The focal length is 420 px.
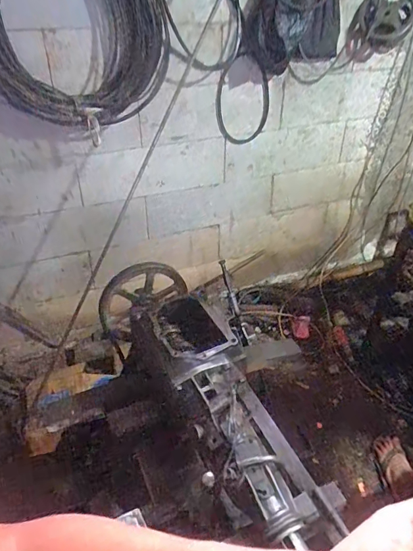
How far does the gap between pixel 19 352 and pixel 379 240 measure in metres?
1.88

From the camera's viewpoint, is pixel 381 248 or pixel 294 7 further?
pixel 381 248

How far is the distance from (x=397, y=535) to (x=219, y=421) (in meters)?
0.52

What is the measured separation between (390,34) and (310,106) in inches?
15.50

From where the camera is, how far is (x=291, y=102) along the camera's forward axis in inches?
63.23

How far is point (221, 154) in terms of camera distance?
161.5cm

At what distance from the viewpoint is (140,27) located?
1162 mm

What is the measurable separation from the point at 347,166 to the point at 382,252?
64.4 cm

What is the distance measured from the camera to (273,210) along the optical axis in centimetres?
186.3

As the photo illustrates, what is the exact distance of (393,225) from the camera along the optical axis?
7.167ft

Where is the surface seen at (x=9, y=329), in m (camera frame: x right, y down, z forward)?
(-0.868, 0.236, 1.860)

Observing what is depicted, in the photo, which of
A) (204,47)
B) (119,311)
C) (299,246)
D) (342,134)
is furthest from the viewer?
(299,246)

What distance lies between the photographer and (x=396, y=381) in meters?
1.60

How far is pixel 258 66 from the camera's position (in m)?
1.43

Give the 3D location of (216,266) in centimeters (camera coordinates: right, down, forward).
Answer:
(4.4, -4.1, 192.9)

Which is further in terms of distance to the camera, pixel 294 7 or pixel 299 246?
pixel 299 246

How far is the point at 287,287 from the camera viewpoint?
2093mm

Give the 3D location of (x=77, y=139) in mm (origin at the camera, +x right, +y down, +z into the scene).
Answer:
(-407, -428, 1330)

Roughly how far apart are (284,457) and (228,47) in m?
1.22

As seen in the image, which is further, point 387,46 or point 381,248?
point 381,248

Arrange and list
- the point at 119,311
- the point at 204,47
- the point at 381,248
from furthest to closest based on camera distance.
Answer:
the point at 381,248 > the point at 204,47 > the point at 119,311

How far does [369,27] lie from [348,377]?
4.434 feet

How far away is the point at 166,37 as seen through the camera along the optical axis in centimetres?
115.1
